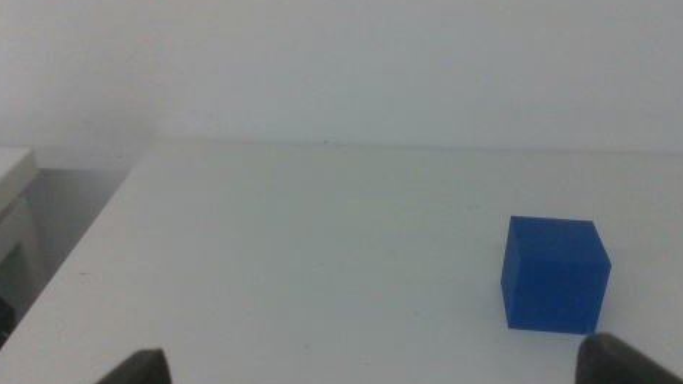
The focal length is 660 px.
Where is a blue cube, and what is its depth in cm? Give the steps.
Location: (558, 265)
Edges: (551, 330), (560, 219)
Apparent size = sqrt((560 - 551)^2 + (330 - 219)^2) = 111 px
Physical size: about 6.6 cm
Distance from the camera = focal length * physical size / apparent size = 660 * 6.6 / 111 = 39.2 cm
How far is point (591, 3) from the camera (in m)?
0.563
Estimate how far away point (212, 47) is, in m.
0.584
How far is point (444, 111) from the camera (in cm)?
60.8
